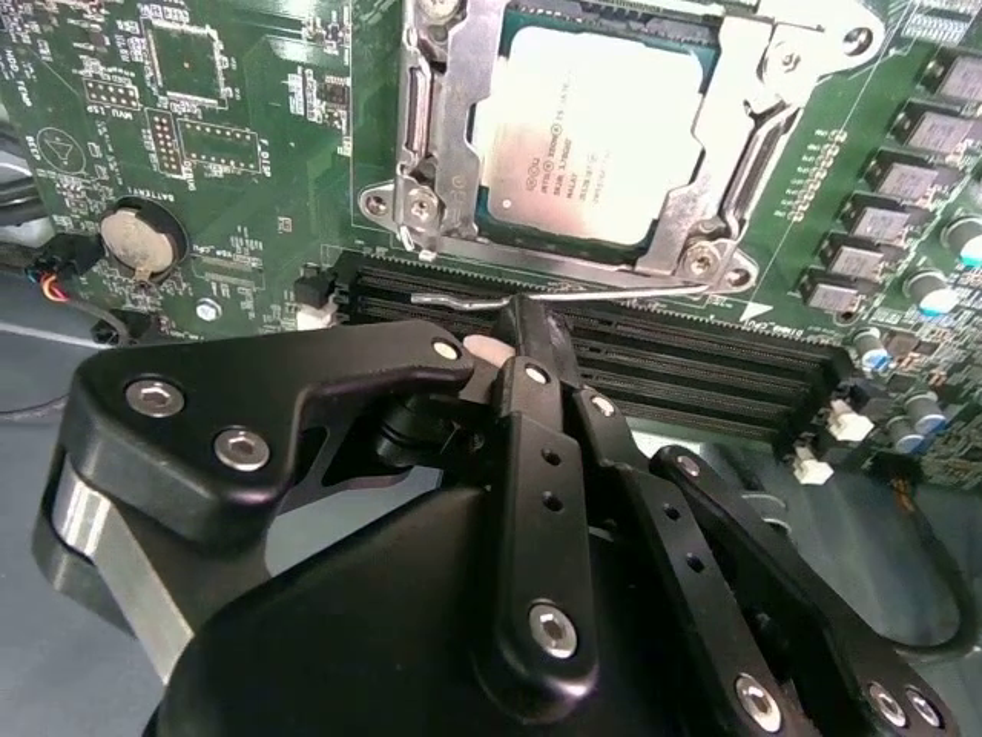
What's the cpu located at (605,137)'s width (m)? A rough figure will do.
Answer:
Maybe 0.05m.
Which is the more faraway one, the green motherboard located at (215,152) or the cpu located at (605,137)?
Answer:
That would be the green motherboard.
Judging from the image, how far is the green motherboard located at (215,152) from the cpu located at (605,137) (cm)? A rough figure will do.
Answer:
About 10cm, straight-line.
